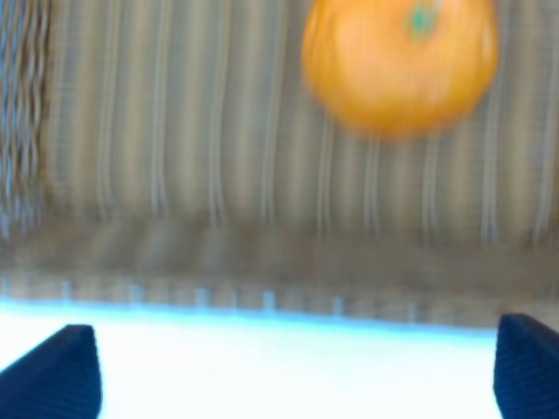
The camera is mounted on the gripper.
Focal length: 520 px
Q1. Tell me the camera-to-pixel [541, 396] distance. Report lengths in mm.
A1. About 100 millimetres.

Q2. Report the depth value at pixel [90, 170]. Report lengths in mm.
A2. About 251 millimetres.

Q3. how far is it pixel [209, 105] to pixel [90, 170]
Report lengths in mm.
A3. About 64 millimetres.

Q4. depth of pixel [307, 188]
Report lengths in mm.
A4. About 248 millimetres.

